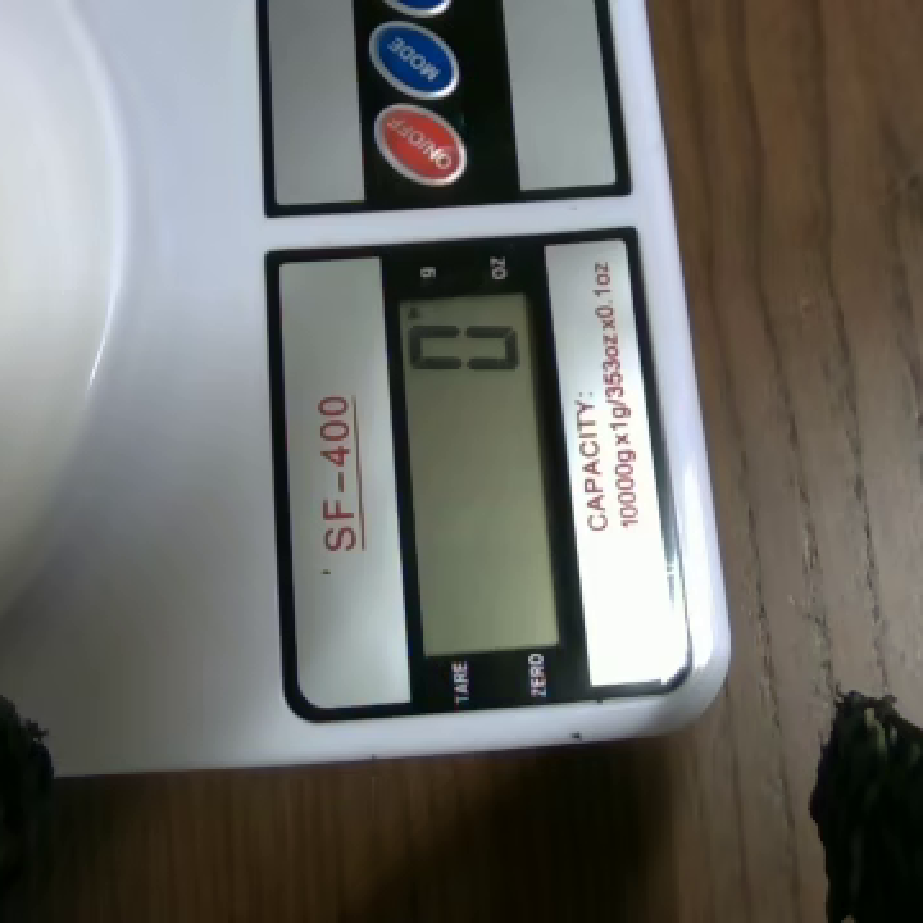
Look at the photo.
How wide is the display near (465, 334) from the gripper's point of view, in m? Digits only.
0.019
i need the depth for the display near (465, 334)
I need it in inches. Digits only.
4.9
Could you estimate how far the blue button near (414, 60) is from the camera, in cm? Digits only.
13.4
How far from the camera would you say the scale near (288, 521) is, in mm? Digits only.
119
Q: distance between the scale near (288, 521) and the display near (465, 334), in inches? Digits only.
1.5
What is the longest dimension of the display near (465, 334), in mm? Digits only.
51
